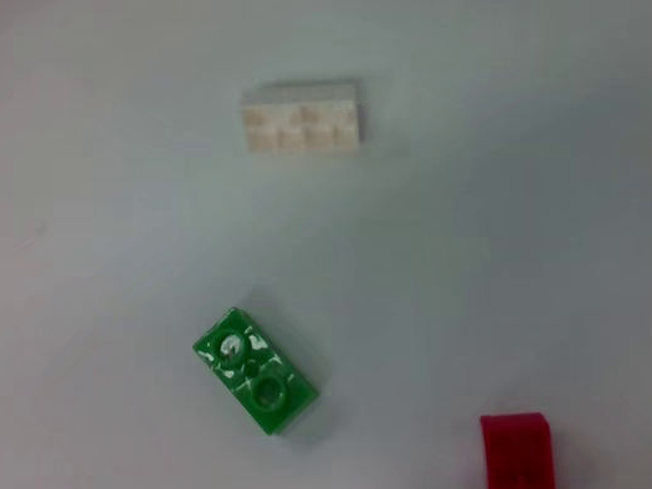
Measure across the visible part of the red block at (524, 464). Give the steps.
True size ≈ 1.6 cm
Opposite edges: (485, 468), (553, 462)
Size in the image = √((553 − 485)² + (468 − 462)²) = 68 px
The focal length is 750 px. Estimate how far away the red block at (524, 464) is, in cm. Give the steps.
Depth = focal length × true size / size in the image = 750 × 1.6 / 68 = 17.6 cm
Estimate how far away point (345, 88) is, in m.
0.220
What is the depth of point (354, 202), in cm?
21.4
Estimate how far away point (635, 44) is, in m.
0.217
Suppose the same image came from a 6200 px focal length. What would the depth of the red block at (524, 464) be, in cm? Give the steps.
Depth = focal length × true size / size in the image = 6200 × 1.6 / 68 = 145.9 cm
